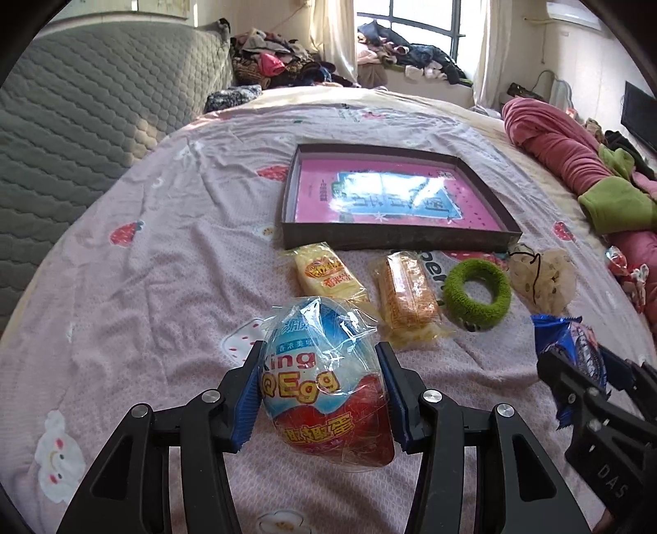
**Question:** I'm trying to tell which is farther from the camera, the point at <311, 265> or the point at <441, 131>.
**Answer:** The point at <441, 131>.

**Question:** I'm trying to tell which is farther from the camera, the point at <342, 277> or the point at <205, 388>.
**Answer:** The point at <342, 277>.

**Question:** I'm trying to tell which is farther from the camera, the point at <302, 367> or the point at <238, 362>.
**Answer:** The point at <238, 362>.

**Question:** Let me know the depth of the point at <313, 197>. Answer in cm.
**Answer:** 32.5 centimeters.

